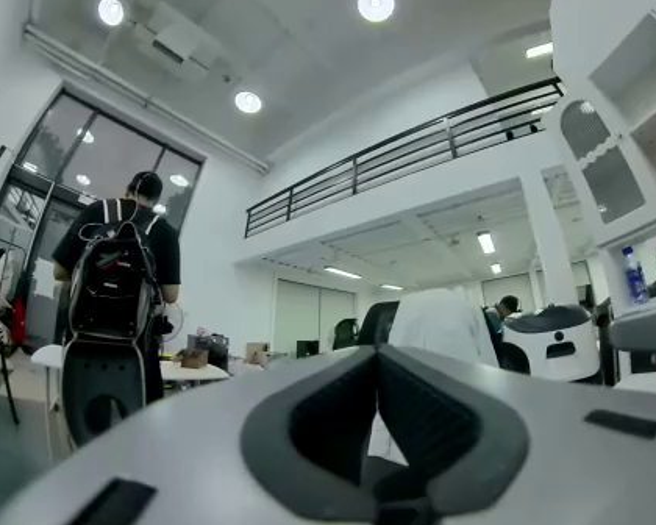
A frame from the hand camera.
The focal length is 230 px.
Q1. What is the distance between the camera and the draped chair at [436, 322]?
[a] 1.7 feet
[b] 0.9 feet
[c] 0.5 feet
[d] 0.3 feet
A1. [a] 1.7 feet

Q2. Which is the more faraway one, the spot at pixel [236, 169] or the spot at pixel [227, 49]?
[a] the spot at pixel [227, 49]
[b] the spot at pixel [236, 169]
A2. [b] the spot at pixel [236, 169]

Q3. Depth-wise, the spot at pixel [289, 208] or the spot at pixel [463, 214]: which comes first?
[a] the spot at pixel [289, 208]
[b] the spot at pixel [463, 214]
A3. [b] the spot at pixel [463, 214]

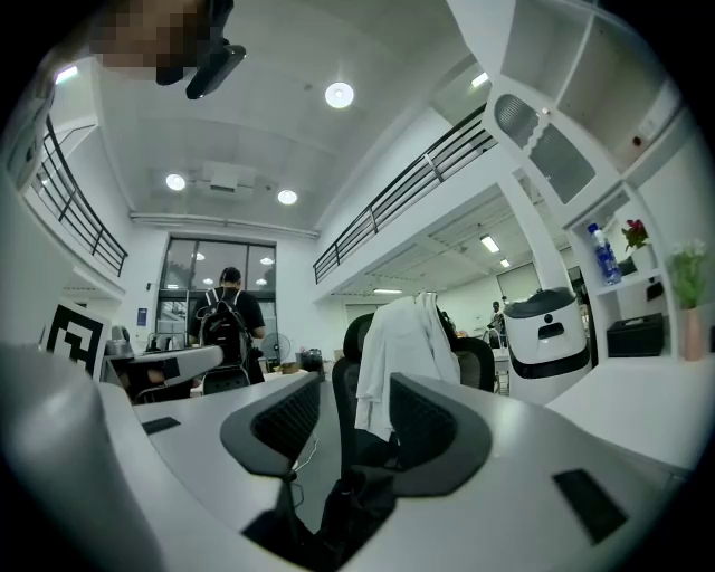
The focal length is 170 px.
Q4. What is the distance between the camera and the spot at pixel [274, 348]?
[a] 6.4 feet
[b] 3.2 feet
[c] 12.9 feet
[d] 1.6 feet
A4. [c] 12.9 feet

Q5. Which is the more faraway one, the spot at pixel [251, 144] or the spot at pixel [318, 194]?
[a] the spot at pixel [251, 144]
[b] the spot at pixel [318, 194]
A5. [b] the spot at pixel [318, 194]

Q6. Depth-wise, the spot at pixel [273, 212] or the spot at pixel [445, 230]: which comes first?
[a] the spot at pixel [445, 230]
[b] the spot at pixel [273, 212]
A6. [a] the spot at pixel [445, 230]

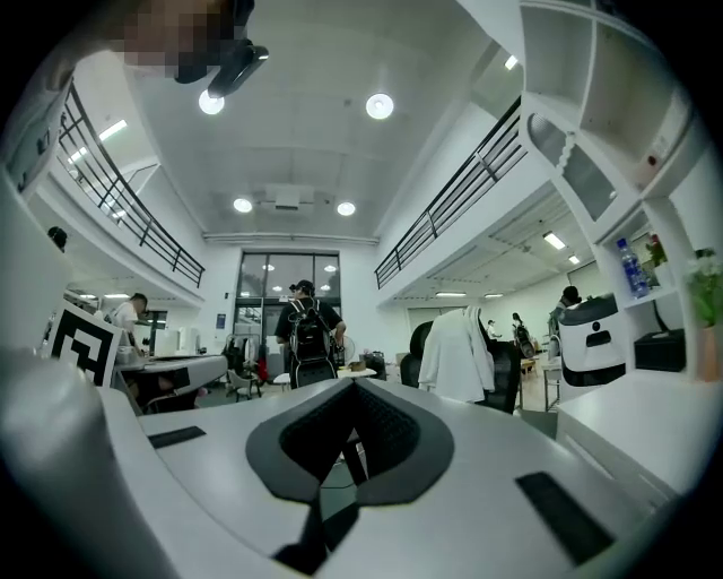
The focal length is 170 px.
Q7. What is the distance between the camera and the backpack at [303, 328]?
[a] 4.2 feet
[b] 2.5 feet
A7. [a] 4.2 feet

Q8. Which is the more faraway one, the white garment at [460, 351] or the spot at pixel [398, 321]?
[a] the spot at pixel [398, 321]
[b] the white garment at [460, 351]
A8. [a] the spot at pixel [398, 321]

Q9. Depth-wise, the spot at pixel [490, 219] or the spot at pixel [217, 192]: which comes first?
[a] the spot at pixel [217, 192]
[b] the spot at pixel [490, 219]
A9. [b] the spot at pixel [490, 219]

